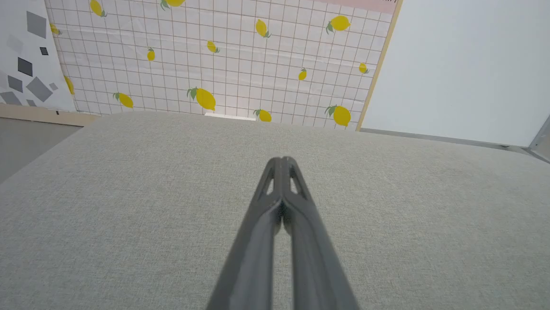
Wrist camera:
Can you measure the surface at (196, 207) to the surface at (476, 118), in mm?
1492 mm.
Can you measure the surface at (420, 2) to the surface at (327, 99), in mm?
528 mm.
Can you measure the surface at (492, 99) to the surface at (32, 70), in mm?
2114 mm.
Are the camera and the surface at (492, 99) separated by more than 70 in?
No.
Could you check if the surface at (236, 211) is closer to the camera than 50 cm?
Yes.
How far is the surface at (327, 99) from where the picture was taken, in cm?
97.3 cm.
